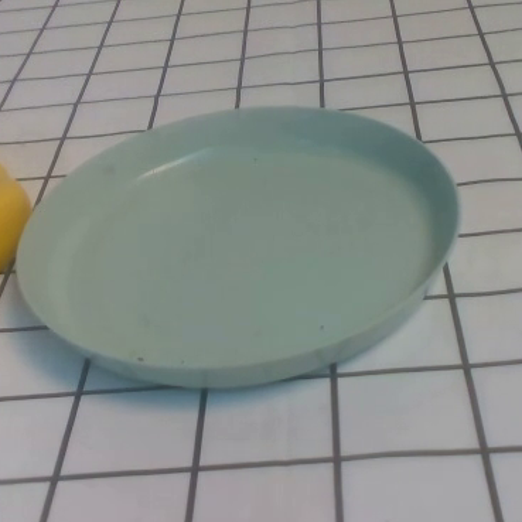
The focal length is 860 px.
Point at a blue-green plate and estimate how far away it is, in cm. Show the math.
Location: (239, 239)
Opposite edges: (21, 292), (458, 204)
Span in pixels = √((458 − 21)² + (292 − 204)²) = 446 px
Physical span ≈ 18.8 cm
Depth = focal length × physical span ÷ span in pixels = 860 × 18.8 ÷ 446 = 36.3 cm
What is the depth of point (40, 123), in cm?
51.2
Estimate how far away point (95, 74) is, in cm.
55.6
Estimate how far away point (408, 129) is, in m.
0.46
